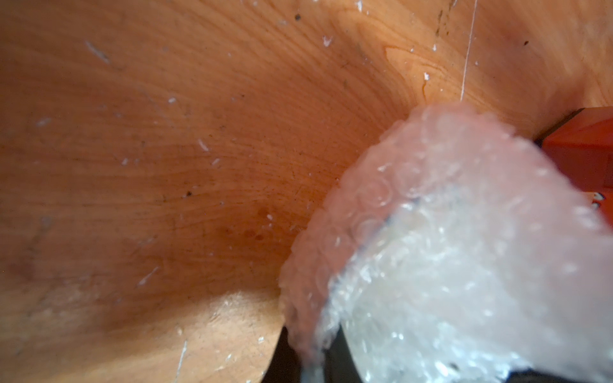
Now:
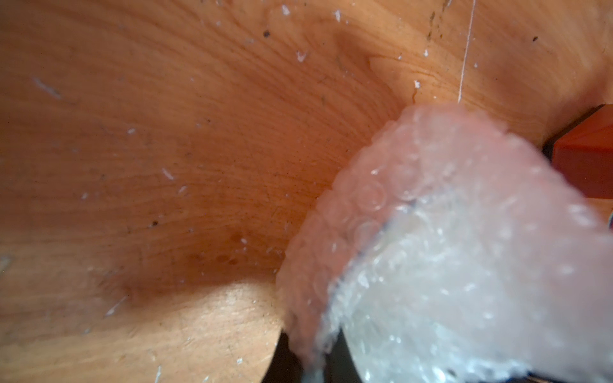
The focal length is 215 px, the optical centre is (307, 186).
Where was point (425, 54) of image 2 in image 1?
[434, 48]
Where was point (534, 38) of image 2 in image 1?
[526, 42]
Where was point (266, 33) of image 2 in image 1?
[297, 17]
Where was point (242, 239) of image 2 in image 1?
[268, 215]
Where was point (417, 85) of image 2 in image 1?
[426, 77]
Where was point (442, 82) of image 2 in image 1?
[447, 76]
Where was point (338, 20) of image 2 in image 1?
[360, 10]
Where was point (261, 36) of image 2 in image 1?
[292, 19]
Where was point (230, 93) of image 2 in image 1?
[263, 71]
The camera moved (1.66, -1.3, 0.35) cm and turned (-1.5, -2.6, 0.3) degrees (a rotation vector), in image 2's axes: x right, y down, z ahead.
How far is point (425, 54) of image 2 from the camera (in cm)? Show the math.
Match in image 1: (434, 48)
Lens distortion: small, but non-square pixels can throw off triangulation
Depth by eye ≈ 13.2 cm
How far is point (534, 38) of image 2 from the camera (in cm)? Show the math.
Match in image 1: (526, 42)
Lens distortion: small, but non-square pixels can throw off triangulation
Depth by eye ≈ 18.4 cm
